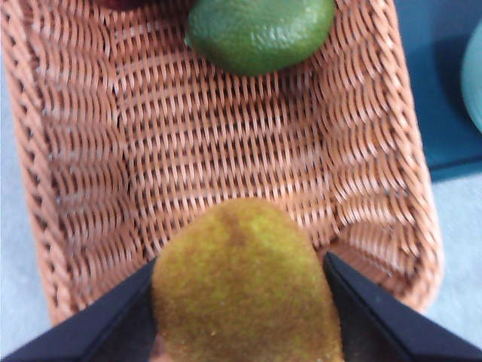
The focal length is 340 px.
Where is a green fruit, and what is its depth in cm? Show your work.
Location: (260, 31)
Edge pixels: (185, 38), (325, 38)
Apparent size = 325 − 185 = 140 px
Real size ≈ 8.0 cm
Depth = focal length × real size ÷ apparent size = 340 × 8.0 ÷ 140 = 19.4 cm
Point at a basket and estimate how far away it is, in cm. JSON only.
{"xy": [227, 151], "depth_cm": 23.0}
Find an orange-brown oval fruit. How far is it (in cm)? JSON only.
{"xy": [245, 286], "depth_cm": 9.2}
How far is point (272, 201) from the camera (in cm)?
22.8
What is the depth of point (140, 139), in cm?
22.2
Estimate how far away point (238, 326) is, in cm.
9.0
